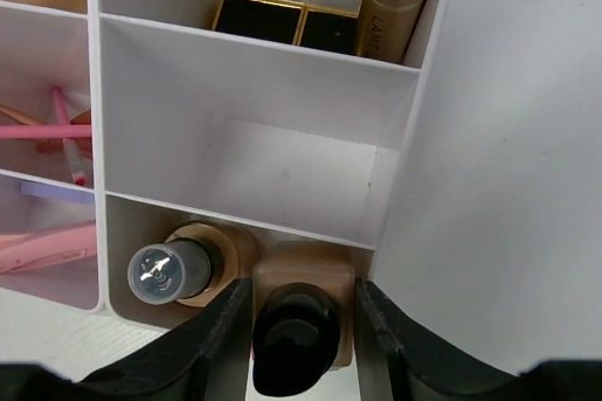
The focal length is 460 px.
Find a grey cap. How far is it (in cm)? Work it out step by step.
Position in the image: (172, 271)
Opposite edges: (164, 243), (174, 301)
Span in pixels = √((174 − 164)² + (301 − 243)²) = 59 px
Actual span ≈ 1.8 cm
Depth = focal length × actual span / span in pixels = 460 × 1.8 / 59 = 14.0 cm
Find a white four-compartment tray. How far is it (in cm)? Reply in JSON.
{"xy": [260, 76], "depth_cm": 15.4}
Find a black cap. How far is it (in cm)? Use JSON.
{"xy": [298, 339], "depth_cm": 11.5}
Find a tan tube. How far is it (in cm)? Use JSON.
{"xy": [398, 1], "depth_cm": 13.8}
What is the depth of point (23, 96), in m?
0.23
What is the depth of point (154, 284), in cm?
14.2
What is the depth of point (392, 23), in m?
0.15
